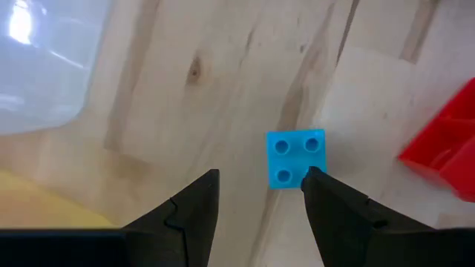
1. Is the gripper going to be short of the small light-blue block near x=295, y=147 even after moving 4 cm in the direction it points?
no
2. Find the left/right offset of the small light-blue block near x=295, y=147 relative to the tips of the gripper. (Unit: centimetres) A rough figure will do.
2 cm to the right
